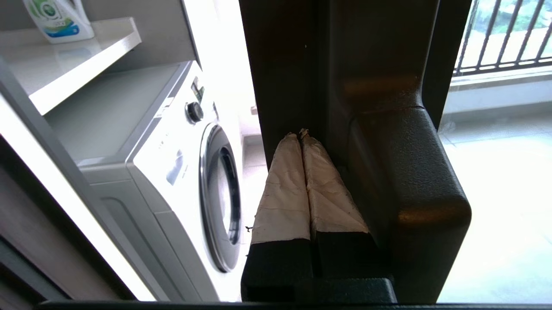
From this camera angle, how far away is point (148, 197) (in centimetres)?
53.9

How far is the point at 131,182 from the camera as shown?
1.698 feet

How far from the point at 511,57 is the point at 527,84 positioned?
0.699 ft

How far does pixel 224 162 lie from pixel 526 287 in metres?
1.234

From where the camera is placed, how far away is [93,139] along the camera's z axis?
60.7 cm

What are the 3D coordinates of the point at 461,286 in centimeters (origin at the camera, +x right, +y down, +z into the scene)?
(71.7, 50.1, 107.7)

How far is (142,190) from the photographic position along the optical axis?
1.728 ft

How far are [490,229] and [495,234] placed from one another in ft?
0.088

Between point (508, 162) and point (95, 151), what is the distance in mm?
1867

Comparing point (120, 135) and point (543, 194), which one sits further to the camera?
point (543, 194)

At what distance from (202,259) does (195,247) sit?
0.148ft

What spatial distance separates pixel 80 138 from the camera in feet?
2.010

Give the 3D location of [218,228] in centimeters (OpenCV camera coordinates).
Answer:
(-16.5, 19.5, 77.1)

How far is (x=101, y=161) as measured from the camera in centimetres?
52.7

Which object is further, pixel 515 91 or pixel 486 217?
pixel 515 91

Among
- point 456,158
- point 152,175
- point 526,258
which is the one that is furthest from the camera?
point 456,158

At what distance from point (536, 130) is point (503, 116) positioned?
0.186 meters

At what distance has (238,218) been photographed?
1031mm

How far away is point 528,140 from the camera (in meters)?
1.580

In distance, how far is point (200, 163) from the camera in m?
0.738

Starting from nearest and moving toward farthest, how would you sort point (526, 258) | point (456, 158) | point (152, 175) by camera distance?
point (152, 175) < point (526, 258) < point (456, 158)

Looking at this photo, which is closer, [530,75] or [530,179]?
[530,179]

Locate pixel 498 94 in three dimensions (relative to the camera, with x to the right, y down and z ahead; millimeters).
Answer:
(1477, -438, 1846)
